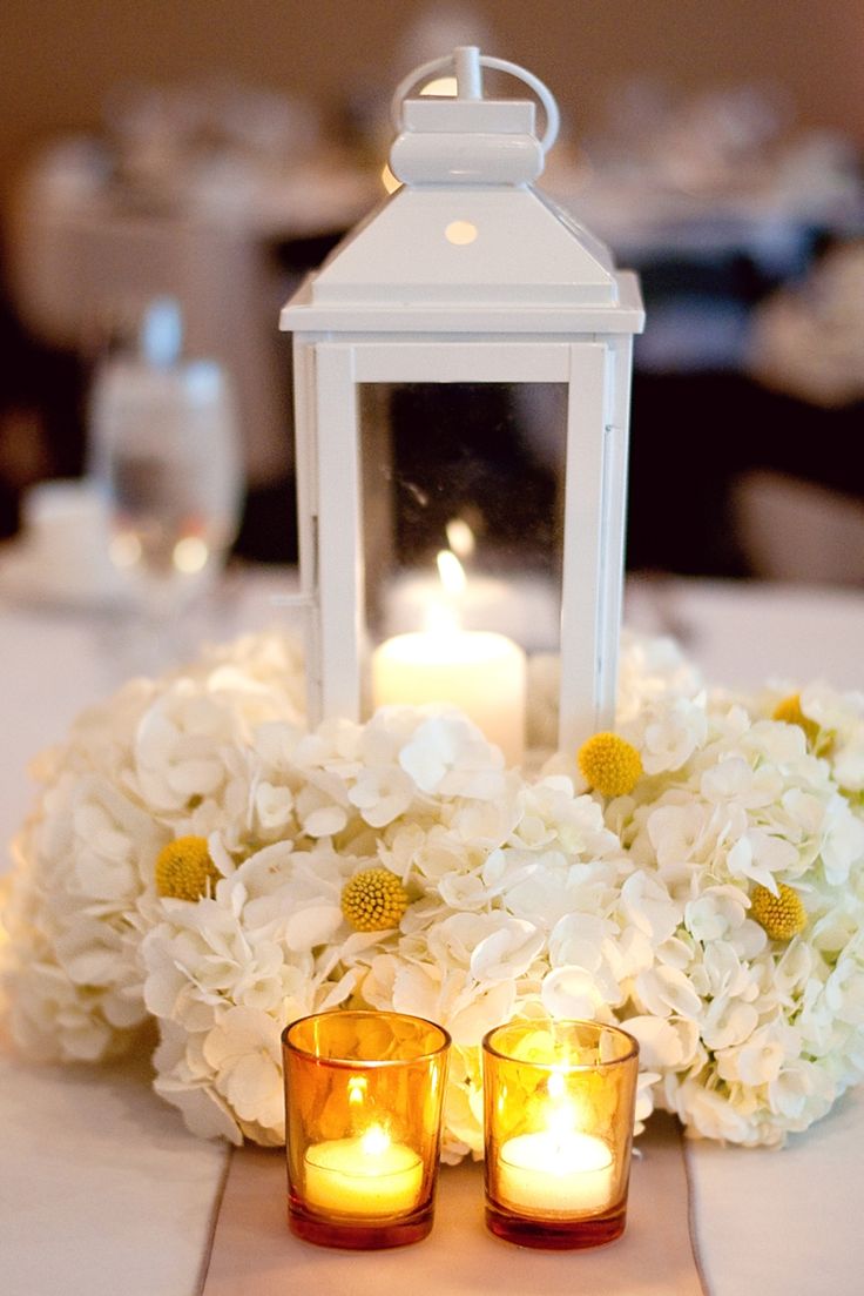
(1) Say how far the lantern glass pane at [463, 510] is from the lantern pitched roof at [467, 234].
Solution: Approximately 4.2 in.
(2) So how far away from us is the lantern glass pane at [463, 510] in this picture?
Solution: Looks like 35.0 in.
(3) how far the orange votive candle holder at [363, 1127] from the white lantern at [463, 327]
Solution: Approximately 11.6 in.
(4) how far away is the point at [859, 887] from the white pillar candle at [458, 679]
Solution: About 6.8 in, straight-line.
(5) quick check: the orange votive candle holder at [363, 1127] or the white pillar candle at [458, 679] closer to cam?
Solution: The orange votive candle holder is nearer.
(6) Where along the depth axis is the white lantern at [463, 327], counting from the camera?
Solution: Maybe 33.4 in.
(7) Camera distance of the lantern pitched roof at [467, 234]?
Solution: That's 33.5 in.
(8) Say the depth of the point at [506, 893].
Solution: The depth is 31.0 in.
